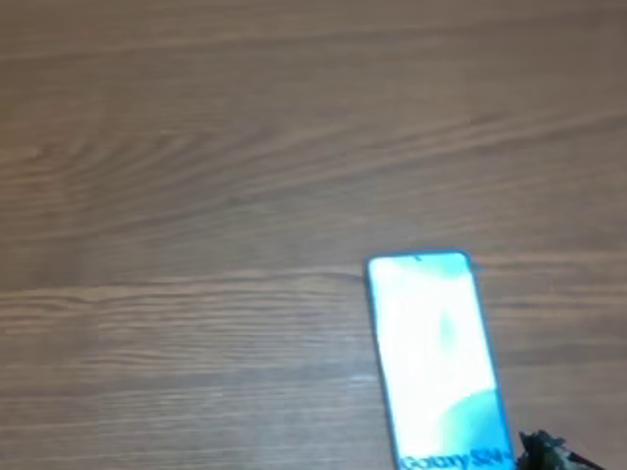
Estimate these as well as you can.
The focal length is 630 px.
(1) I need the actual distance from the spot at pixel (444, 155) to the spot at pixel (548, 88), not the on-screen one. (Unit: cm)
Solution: Around 11.4 cm.
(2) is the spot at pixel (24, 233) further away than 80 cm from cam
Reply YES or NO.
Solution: NO.
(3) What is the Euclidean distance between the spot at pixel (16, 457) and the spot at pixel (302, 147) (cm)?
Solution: Around 31.1 cm.
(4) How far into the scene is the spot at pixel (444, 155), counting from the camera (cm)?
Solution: Around 52.1 cm.
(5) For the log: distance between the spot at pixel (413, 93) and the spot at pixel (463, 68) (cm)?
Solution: Around 5.2 cm.
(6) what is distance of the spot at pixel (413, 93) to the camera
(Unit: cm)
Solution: Around 54.1 cm.
